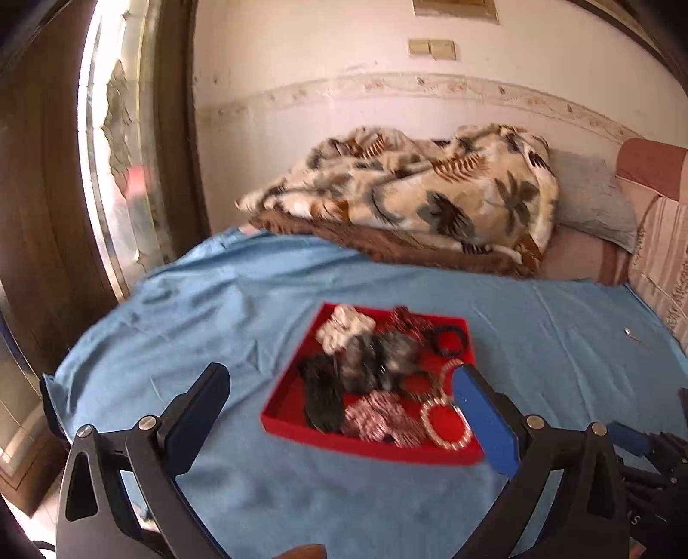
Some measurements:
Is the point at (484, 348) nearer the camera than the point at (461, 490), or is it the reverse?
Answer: the point at (461, 490)
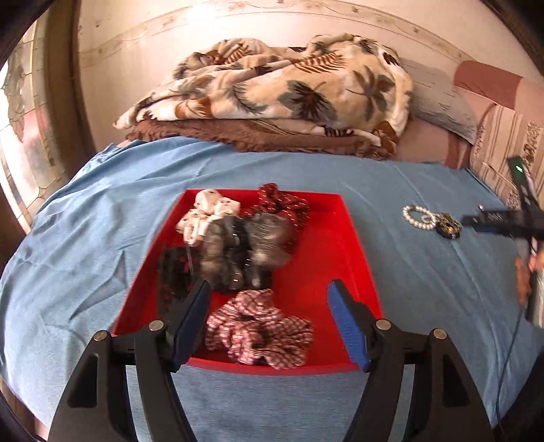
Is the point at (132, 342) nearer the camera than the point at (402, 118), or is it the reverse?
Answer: the point at (132, 342)
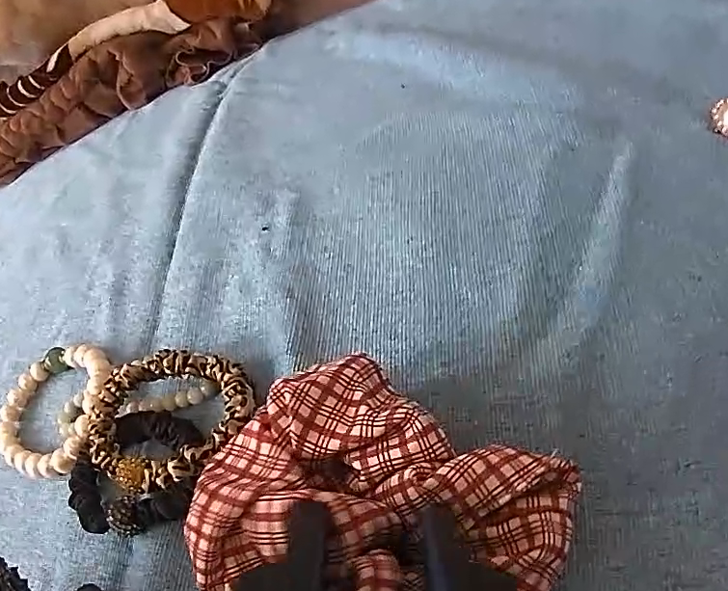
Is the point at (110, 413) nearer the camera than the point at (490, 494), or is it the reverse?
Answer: the point at (490, 494)
